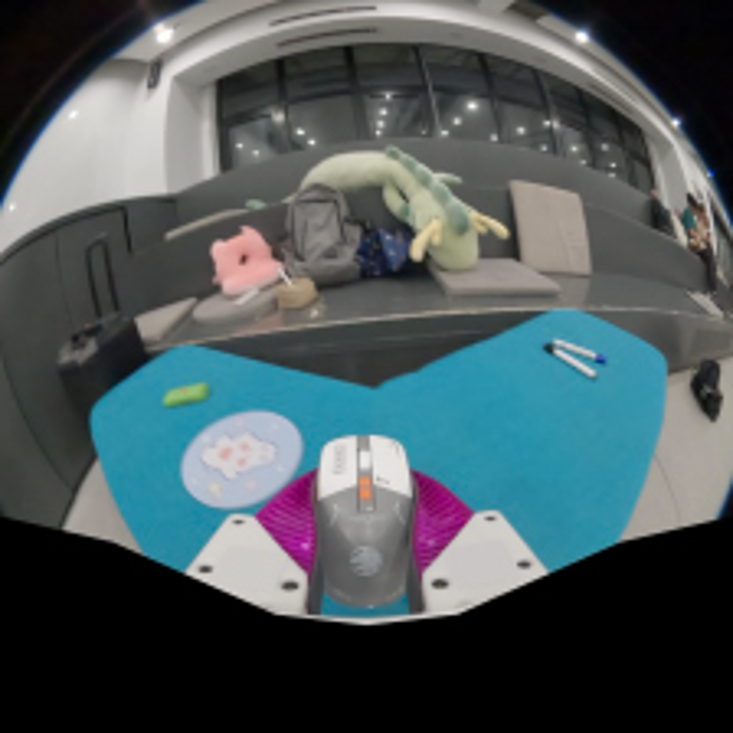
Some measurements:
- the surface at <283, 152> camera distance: 206.4cm
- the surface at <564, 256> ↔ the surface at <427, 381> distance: 122.0cm
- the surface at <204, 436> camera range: 42.3cm
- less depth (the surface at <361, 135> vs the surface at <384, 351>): the surface at <384, 351>
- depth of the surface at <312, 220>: 105.1cm
